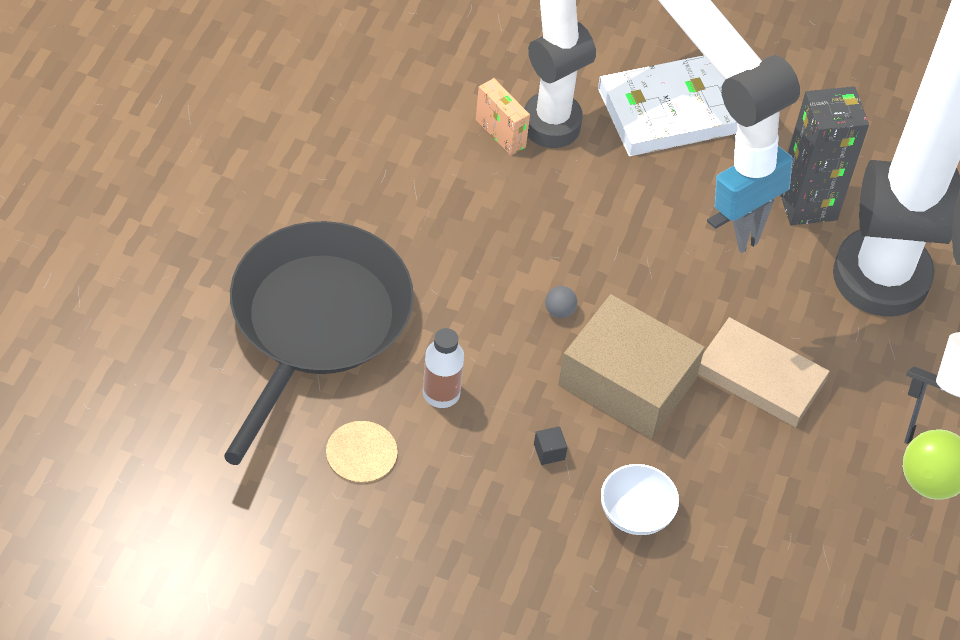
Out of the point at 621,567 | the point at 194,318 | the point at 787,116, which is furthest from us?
the point at 787,116

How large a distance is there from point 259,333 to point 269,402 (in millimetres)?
150

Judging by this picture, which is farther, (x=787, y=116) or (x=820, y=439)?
(x=787, y=116)

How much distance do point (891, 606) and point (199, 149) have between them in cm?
112.7

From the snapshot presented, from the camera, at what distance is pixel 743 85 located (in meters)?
2.467

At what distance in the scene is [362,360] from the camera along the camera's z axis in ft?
8.838

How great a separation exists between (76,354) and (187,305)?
160mm

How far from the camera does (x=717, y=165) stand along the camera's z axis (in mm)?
2977

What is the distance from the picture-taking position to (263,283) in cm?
280.4

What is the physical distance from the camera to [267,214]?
287.6 cm

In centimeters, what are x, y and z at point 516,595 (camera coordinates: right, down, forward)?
(4.4, 33.6, 256.5)

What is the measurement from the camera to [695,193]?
2.945 m

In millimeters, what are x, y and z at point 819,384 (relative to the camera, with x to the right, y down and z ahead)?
(442, 84, 2741)

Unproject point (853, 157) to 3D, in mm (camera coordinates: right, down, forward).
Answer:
(500, -218, 2819)

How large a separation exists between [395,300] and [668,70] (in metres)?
0.566

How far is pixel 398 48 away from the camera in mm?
3066

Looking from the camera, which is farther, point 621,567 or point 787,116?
point 787,116

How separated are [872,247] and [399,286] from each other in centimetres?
62.9

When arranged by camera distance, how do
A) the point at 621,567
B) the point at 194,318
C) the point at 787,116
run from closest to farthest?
1. the point at 621,567
2. the point at 194,318
3. the point at 787,116

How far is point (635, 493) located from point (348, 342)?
42.7 centimetres

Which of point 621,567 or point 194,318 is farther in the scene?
point 194,318

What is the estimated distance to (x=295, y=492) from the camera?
8.621 ft

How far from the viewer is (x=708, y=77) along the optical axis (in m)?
3.035
